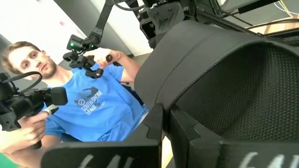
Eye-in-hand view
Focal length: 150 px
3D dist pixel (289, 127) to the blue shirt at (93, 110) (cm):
100
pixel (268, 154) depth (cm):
4
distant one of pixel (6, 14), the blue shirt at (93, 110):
pixel (6, 14)
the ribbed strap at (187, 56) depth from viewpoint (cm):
11
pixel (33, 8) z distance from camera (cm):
247
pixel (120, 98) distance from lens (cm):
105
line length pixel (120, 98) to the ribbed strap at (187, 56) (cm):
98
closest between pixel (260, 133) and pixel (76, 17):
pixel (260, 133)
